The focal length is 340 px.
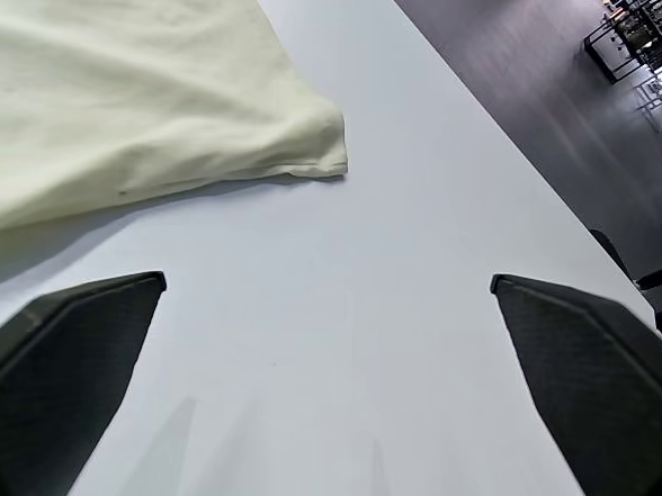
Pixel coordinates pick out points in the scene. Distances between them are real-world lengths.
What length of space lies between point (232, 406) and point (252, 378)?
0.048 feet

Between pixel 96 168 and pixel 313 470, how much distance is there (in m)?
0.17

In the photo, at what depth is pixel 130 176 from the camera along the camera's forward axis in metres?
0.16

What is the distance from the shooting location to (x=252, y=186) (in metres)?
0.20

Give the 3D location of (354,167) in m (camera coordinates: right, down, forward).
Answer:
(0.018, -0.062, 0.262)

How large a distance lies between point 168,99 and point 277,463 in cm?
19.8

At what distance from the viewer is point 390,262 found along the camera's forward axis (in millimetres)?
240

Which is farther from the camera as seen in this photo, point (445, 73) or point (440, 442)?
point (445, 73)

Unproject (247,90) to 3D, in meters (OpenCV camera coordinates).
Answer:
(-0.056, -0.105, 0.234)

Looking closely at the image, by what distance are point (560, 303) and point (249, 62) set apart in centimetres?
24.9

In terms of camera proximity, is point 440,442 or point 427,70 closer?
point 440,442

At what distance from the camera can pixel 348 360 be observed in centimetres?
18.9

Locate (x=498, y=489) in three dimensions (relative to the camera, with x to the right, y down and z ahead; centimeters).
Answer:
(10.5, 15.2, 21.0)

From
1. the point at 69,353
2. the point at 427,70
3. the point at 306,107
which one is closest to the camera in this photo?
the point at 69,353

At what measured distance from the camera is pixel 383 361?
20.2cm

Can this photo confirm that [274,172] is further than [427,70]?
No

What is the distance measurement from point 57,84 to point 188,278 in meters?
0.11

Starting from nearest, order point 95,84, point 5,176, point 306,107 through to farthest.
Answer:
point 5,176 < point 95,84 < point 306,107

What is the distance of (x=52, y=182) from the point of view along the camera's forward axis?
14.0 centimetres

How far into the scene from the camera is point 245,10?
26.6 centimetres

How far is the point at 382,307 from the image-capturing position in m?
0.22

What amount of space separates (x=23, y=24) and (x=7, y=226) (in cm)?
11.3

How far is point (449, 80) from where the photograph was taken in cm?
42.4
